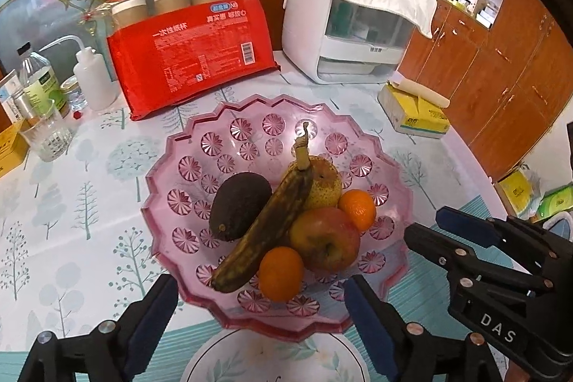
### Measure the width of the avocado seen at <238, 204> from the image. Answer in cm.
Maybe 4.8 centimeters.

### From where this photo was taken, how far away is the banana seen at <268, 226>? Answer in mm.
218 millimeters, roughly.

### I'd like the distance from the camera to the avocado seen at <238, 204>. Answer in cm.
That's 23.0 centimeters.

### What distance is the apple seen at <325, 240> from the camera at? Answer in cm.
20.2 centimeters or so.

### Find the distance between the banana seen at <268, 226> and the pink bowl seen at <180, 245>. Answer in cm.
It comes to 8.1 centimeters.

